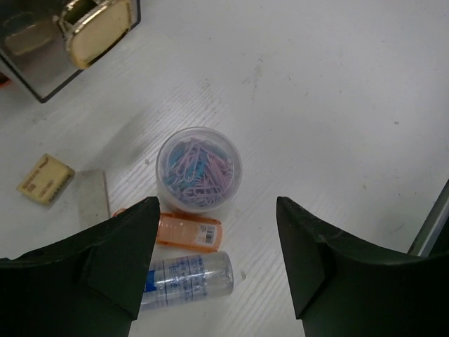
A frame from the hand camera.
If I put my fingers on the right side of the orange tube, from the camera's view, are they between the orange tube and the small yellow block at (45, 180)?
No
Someone sees this photo directly on a screen. Which half, right or left, should they look at to find the small yellow block at (45, 180)?
Left
In a y-up frame laid over the photo, is the y component of the offset vector from the orange tube toward the small yellow block at (45, 180) negative or positive?
Positive
